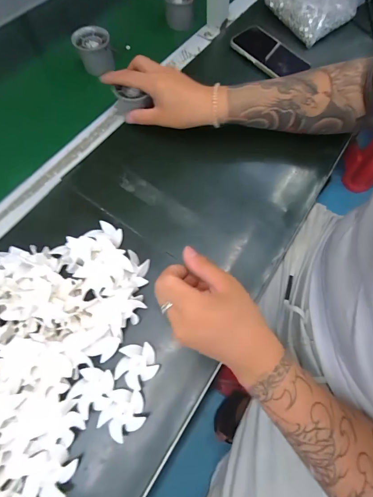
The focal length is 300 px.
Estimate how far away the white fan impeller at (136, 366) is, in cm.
32.6
